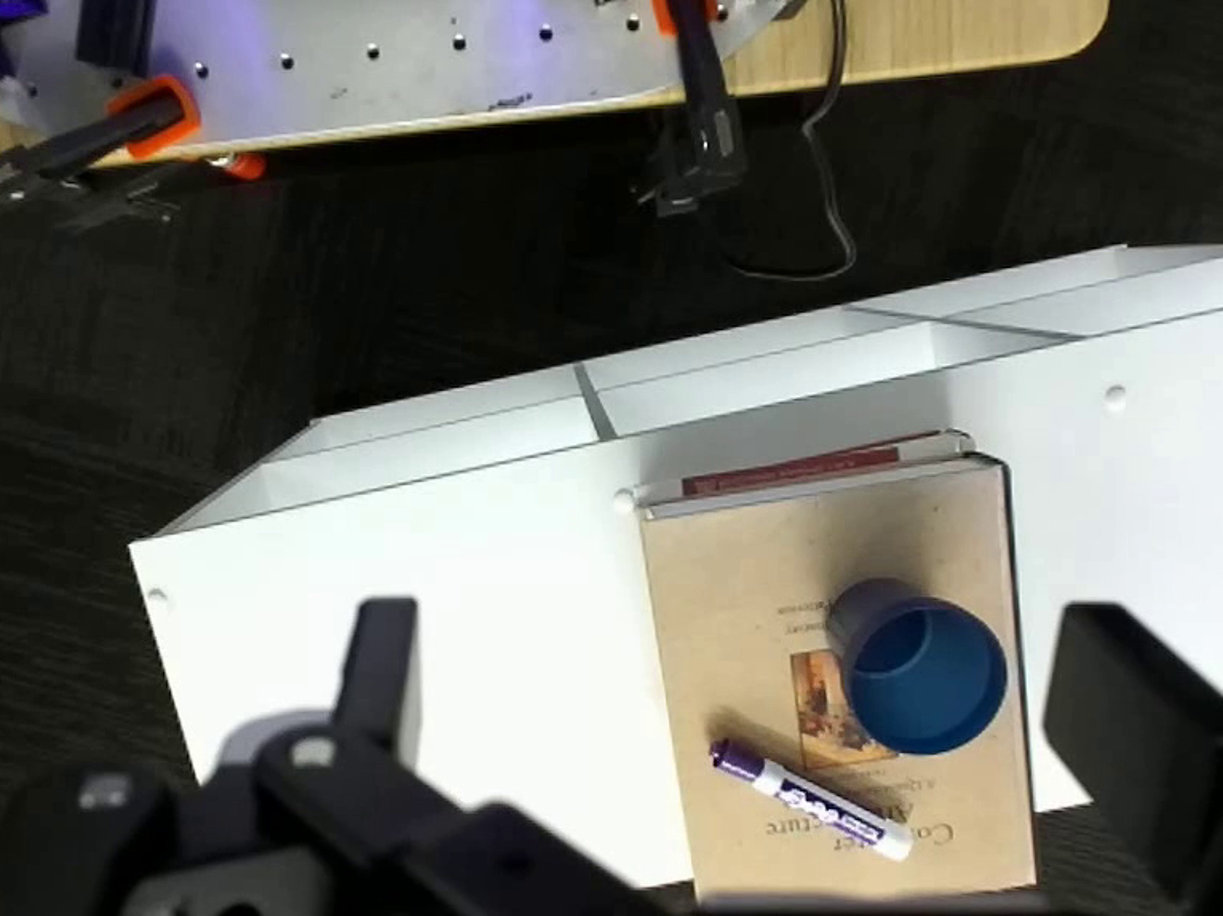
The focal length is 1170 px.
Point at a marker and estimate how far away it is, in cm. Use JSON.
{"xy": [870, 829], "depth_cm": 63.9}
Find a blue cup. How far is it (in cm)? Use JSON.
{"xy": [920, 650], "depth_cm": 62.7}
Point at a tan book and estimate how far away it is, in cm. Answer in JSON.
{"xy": [749, 562], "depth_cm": 62.6}
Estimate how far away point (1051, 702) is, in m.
0.164
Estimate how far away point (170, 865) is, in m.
0.107
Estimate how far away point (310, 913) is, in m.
0.113
